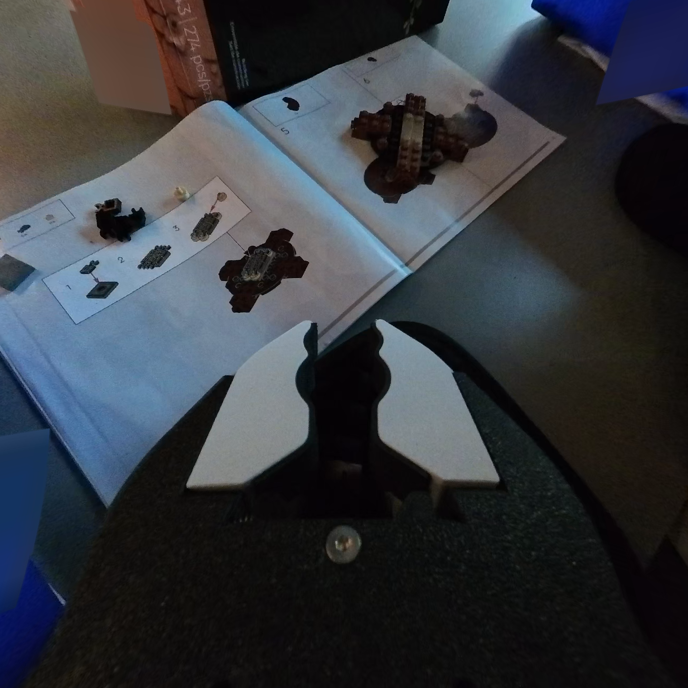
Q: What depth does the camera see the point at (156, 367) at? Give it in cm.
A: I'd estimate 14.8 centimeters.
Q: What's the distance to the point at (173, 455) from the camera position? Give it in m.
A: The point at (173, 455) sits about 0.070 meters away.
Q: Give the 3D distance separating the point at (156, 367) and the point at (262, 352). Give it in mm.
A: Roughly 79 millimeters.
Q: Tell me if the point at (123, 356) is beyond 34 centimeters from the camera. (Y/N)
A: N
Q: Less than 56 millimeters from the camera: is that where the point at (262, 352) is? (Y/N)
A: N
